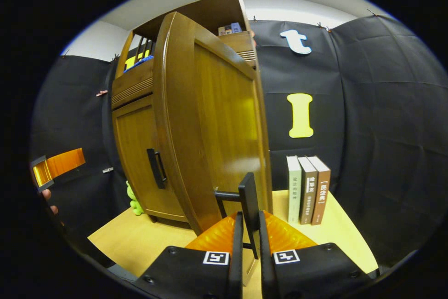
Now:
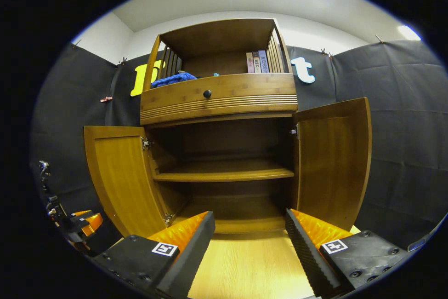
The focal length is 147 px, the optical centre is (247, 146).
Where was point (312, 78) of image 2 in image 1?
[308, 50]
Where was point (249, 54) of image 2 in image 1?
[221, 28]
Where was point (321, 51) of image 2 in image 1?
[317, 25]
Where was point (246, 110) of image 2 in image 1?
hidden
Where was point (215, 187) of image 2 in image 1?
hidden
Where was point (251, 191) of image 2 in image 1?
hidden
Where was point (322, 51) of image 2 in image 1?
[319, 25]
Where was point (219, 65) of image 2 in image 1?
hidden
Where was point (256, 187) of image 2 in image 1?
hidden
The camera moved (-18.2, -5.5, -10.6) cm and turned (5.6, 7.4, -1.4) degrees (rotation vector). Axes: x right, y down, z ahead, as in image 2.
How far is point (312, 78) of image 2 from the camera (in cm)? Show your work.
Same point in image 1: (308, 50)
Lens distortion: too large to triangulate
Depth: about 95.9 cm
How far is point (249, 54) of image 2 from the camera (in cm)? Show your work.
Same point in image 1: (221, 28)
Lens distortion: too large to triangulate
Depth: about 61.9 cm
